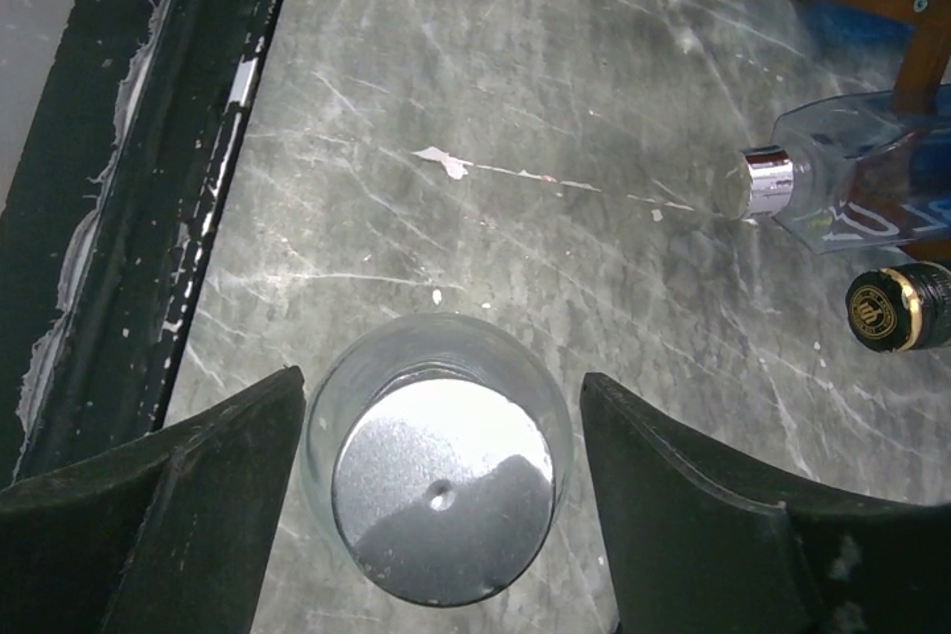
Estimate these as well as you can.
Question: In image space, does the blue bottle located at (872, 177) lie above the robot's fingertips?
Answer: Yes.

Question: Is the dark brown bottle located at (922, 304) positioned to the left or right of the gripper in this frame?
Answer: Right.

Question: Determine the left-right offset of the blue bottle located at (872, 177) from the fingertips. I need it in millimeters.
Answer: Right 191 millimeters.

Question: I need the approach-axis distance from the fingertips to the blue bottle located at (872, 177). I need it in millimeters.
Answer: ~131 millimeters.

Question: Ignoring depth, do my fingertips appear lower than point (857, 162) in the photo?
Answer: Yes.

